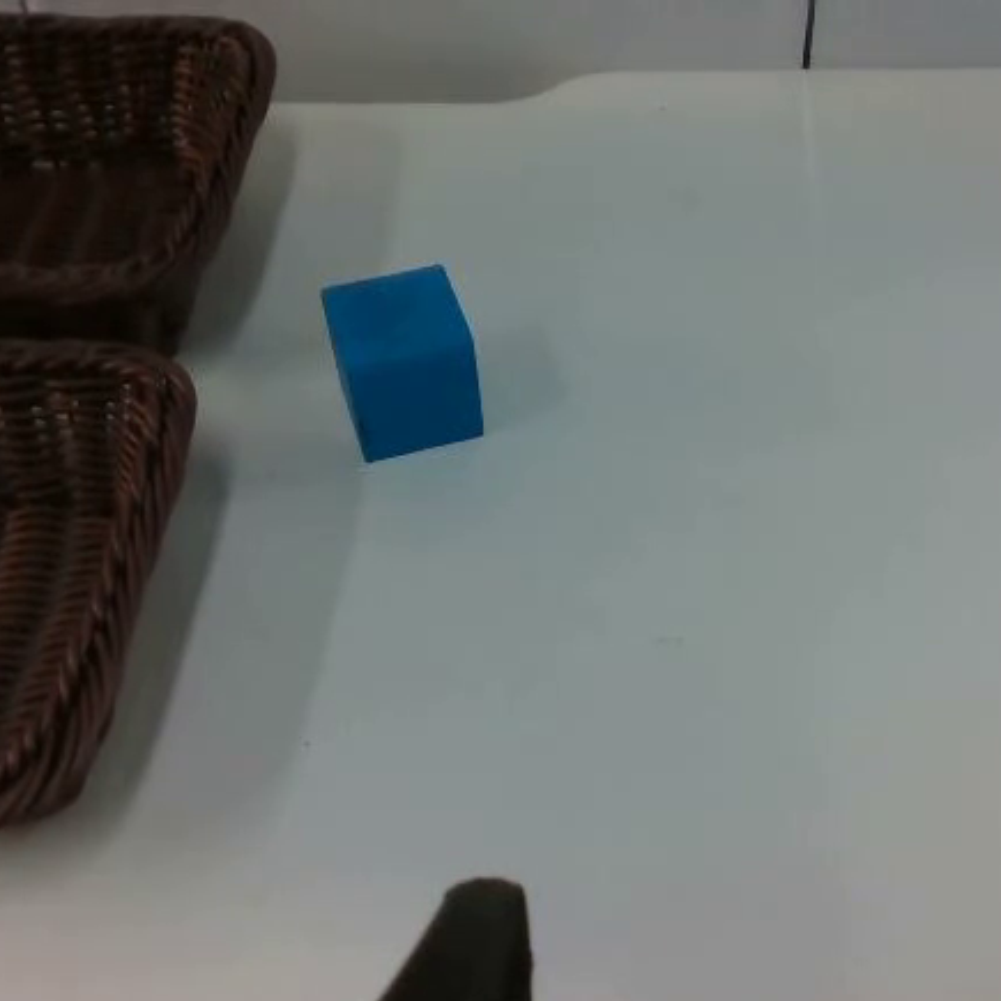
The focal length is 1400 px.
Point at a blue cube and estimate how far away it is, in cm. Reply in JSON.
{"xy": [403, 362], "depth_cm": 51.4}
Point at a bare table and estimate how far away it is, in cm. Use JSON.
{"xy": [891, 574], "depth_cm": 50.3}
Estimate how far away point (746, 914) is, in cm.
41.9
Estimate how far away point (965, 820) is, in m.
0.438
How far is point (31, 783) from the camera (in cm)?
39.1
